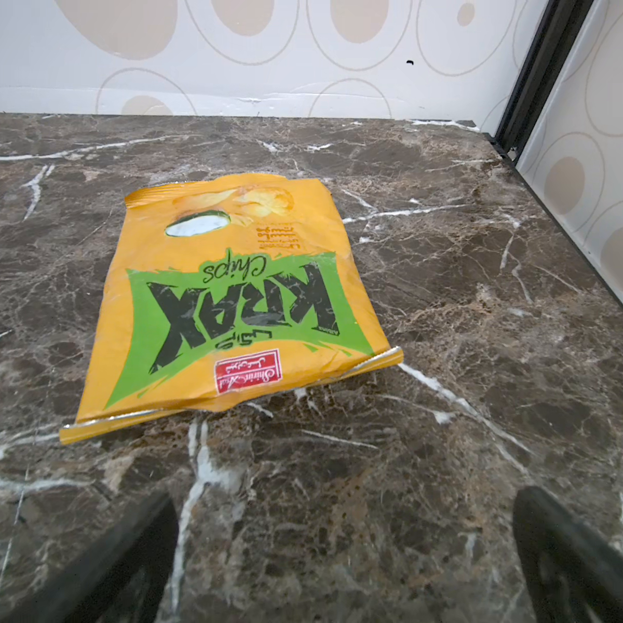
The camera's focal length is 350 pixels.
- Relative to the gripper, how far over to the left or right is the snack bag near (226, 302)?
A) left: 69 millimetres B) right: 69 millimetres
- A)
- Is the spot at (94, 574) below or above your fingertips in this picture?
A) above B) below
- B)
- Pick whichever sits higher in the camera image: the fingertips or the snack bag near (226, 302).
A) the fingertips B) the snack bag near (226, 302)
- B)
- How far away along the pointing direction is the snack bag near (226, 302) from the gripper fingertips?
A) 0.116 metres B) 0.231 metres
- A)
